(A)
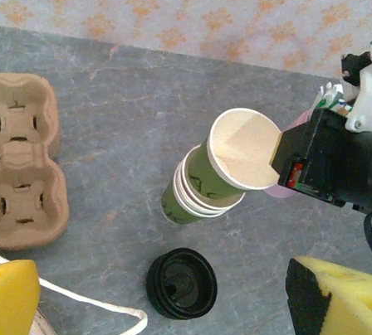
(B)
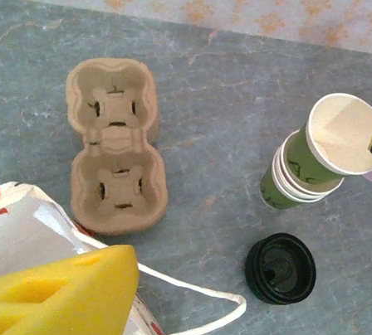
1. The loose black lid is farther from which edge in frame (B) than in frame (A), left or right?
left
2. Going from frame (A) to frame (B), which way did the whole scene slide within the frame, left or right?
right
